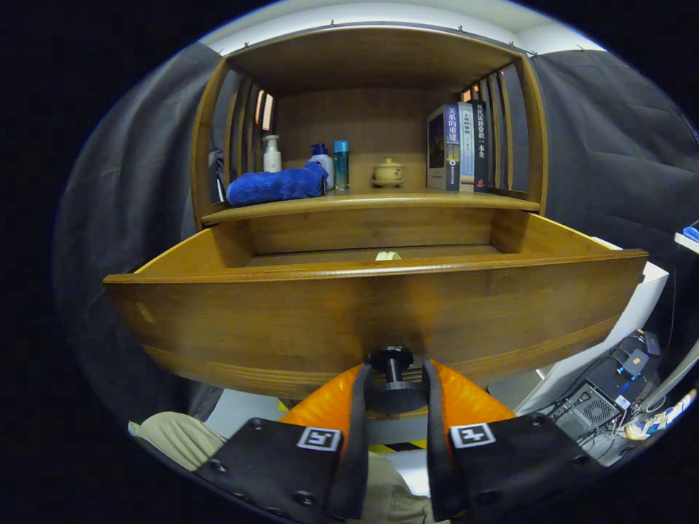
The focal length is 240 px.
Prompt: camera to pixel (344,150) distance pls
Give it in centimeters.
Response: 49.8cm.

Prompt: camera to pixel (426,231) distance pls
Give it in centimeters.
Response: 41.8cm.

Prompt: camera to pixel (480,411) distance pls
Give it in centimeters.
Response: 6.7cm.

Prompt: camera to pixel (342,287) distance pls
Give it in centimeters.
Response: 11.9cm.

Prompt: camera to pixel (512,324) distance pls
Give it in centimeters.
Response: 12.4cm.

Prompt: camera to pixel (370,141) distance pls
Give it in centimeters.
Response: 55.6cm.

